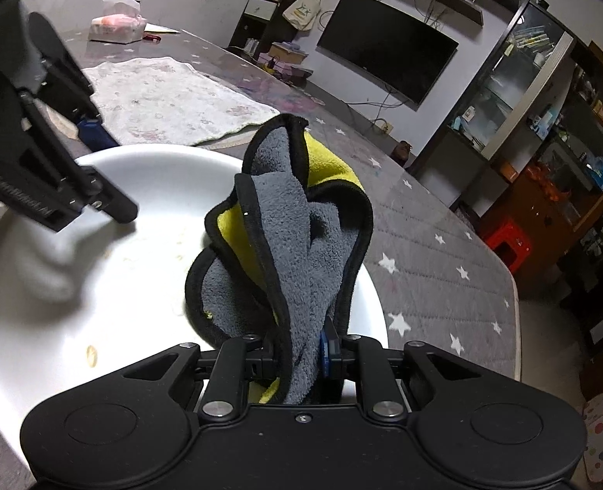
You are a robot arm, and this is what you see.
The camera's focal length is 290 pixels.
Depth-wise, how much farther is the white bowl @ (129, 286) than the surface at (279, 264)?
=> ~2.4 centimetres
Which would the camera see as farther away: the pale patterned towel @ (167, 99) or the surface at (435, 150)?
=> The surface at (435, 150)
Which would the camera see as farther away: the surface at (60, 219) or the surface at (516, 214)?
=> The surface at (516, 214)
